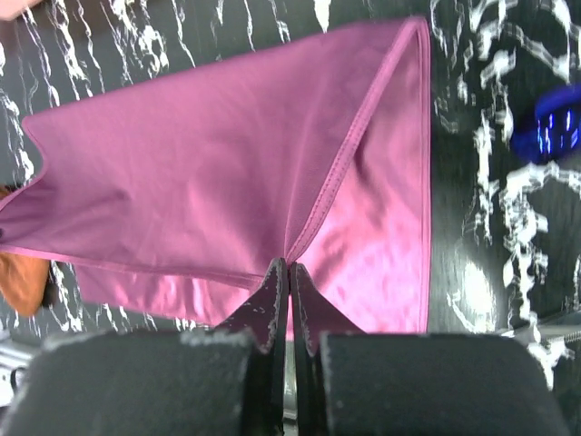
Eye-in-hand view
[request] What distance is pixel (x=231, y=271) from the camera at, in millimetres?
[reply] roughly 345 mm
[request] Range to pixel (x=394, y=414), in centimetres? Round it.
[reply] roughly 3 cm
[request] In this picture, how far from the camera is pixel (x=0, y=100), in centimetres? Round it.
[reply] roughly 51 cm
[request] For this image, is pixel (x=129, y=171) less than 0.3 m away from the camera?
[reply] no
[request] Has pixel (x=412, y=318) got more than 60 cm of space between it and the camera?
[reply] no
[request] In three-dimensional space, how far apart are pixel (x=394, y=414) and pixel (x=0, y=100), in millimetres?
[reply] roughly 670 mm
